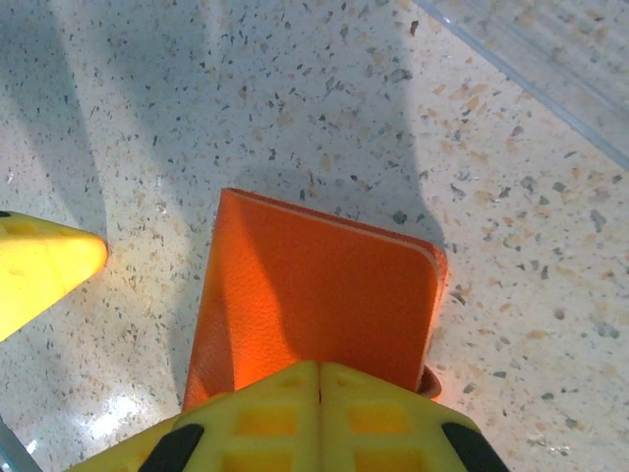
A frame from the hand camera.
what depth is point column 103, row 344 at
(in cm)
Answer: Looks like 17.2 cm.
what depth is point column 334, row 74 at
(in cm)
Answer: Looks like 10.9 cm.
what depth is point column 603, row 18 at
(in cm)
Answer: Looks like 7.7 cm.
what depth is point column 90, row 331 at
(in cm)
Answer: Looks like 17.8 cm.
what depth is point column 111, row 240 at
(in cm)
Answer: Looks like 16.7 cm.
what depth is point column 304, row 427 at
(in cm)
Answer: Looks like 6.3 cm.
